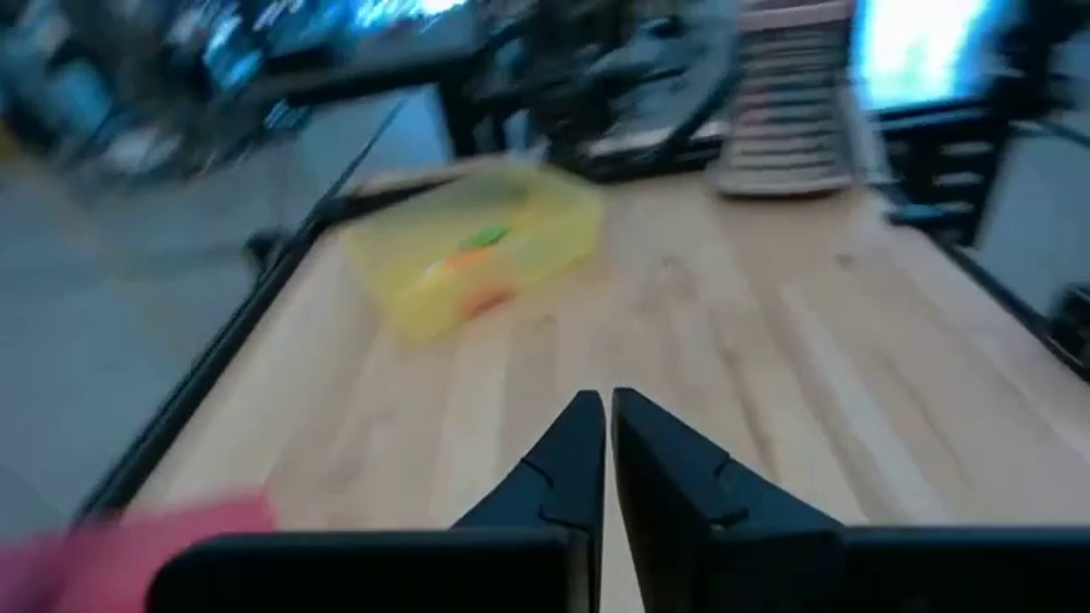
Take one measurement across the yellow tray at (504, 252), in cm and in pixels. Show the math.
Actual span ≈ 25.7 cm
Edge pixels: (370, 292), (587, 184)
Apparent span = √((587 − 370)² + (292 − 184)²) = 242 px
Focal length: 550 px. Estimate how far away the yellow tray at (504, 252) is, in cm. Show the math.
Depth = focal length × actual span / apparent span = 550 × 25.7 / 242 = 58.4 cm
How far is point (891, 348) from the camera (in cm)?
44.1
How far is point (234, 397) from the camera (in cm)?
54.0
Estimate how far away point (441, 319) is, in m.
0.560
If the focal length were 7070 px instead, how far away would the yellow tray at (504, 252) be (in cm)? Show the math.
Depth = focal length × actual span / apparent span = 7070 × 25.7 / 242 = 750.8 cm
